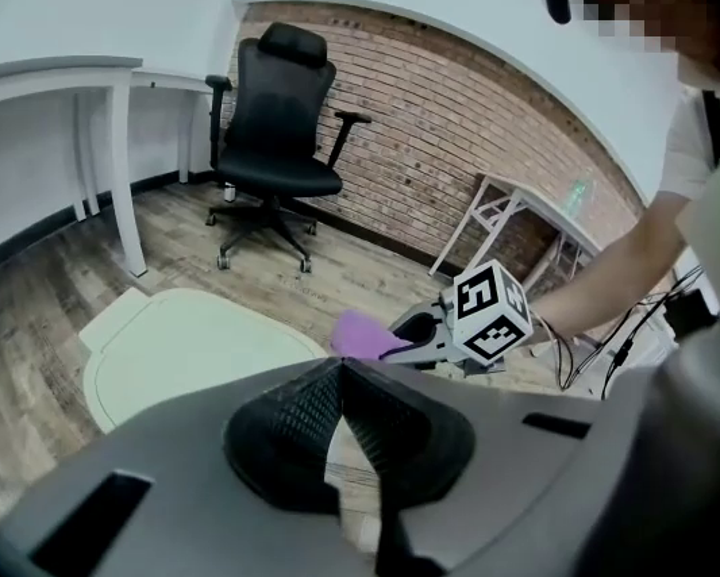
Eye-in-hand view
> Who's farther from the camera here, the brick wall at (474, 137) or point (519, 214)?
point (519, 214)
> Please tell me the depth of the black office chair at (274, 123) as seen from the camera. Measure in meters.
0.750 m
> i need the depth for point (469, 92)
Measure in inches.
30.9 in
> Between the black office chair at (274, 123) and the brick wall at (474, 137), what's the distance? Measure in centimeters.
112.4 cm
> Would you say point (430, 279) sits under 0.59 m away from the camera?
no
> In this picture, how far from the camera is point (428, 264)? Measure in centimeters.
146.1 cm
